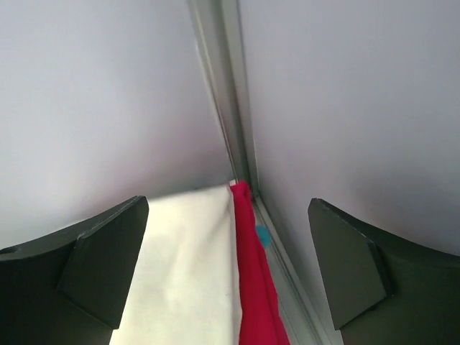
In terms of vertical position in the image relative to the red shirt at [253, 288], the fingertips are further up.
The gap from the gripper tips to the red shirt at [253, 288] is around 14.3 centimeters.
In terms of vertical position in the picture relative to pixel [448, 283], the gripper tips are further up.
